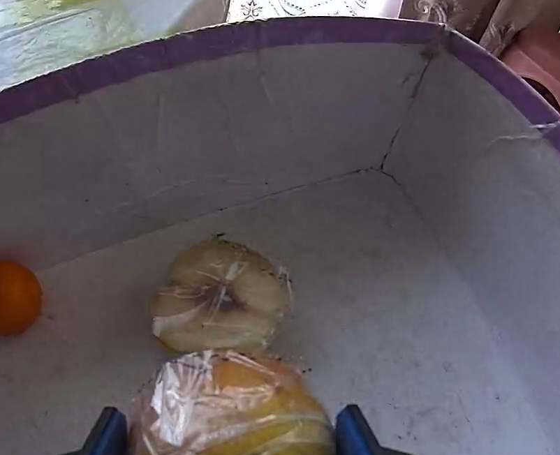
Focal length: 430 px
Which is further into the scene, the spot at pixel x=172, y=308 or the spot at pixel x=292, y=217?
(1) the spot at pixel x=292, y=217
(2) the spot at pixel x=172, y=308
-> 1
Measured from the camera, is the spot at pixel x=82, y=66 farther than the spot at pixel x=115, y=400?
(1) Yes
(2) No
-> 2
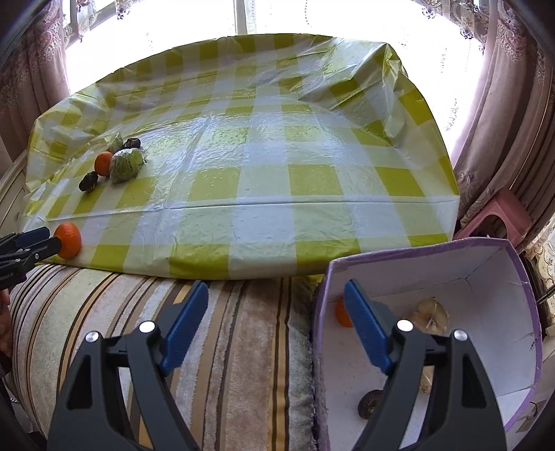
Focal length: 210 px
Which is further into the scene, the spot at pixel x=409, y=138 or the spot at pixel x=237, y=408?
(1) the spot at pixel x=237, y=408
(2) the spot at pixel x=409, y=138
-> 2
Measured from the camera, is the spot at pixel x=345, y=364 farther than the spot at pixel x=108, y=197?
(1) Yes
(2) No
-> 2
